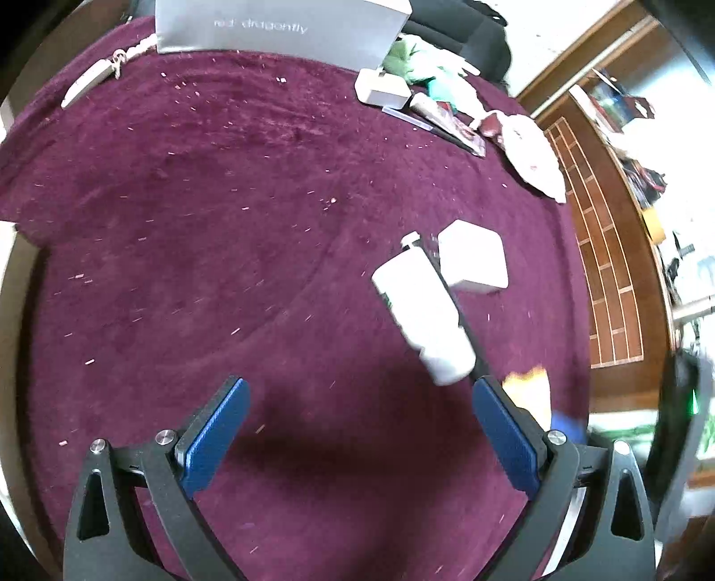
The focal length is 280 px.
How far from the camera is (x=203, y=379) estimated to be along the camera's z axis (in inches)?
5.01

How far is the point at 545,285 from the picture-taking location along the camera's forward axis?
0.24 meters

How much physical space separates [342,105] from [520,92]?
1.45m

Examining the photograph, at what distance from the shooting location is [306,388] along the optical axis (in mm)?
145

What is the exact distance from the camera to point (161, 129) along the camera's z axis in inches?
5.82

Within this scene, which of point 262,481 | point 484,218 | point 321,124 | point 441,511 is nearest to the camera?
point 262,481

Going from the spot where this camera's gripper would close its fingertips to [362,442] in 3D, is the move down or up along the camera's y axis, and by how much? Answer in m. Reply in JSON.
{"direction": "down", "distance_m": 0.049}

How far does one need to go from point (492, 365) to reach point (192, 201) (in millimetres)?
247

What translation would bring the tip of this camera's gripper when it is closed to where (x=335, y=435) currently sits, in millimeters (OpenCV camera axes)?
(-13, 42, 13)

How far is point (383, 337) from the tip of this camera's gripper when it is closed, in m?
0.04

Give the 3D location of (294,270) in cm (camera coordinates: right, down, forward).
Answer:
(-3.8, -1.8, 16.0)

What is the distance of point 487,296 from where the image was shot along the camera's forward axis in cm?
20.6

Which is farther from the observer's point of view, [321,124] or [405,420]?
[321,124]

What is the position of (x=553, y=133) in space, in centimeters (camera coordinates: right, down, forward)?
(81.4, -69.4, 75.6)

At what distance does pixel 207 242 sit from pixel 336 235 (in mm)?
83

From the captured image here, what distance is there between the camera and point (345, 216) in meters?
0.18

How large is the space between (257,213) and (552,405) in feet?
1.00

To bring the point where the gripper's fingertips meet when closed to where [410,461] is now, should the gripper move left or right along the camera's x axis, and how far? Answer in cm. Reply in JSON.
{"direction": "right", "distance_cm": 3.3}

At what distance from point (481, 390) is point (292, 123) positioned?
23.0 cm

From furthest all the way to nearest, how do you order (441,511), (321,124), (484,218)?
(484,218) > (321,124) > (441,511)

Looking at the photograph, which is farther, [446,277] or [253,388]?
[446,277]

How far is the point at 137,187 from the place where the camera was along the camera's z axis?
13.4cm

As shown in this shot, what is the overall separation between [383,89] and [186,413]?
11.88 inches

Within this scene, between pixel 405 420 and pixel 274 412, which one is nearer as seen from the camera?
pixel 274 412

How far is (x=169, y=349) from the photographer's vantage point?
0.12 meters

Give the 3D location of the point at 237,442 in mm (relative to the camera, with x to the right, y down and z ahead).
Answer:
(-66, 78, 124)

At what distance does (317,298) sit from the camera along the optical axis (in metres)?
0.16
